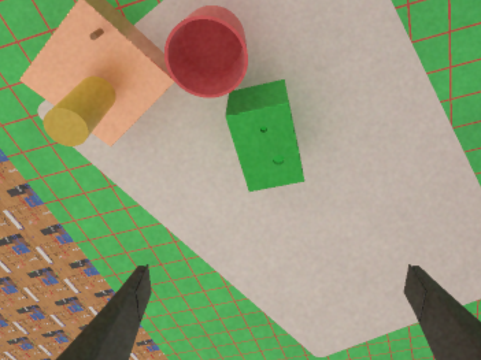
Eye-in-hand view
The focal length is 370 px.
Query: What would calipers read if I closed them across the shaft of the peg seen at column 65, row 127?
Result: 24 millimetres
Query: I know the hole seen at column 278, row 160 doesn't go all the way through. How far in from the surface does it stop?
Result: 4 millimetres
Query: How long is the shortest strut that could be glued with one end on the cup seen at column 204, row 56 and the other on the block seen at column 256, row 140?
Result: 15 millimetres
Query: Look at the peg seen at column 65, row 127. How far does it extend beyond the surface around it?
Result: 49 millimetres
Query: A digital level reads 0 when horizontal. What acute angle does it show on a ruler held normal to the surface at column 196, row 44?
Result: 90 deg
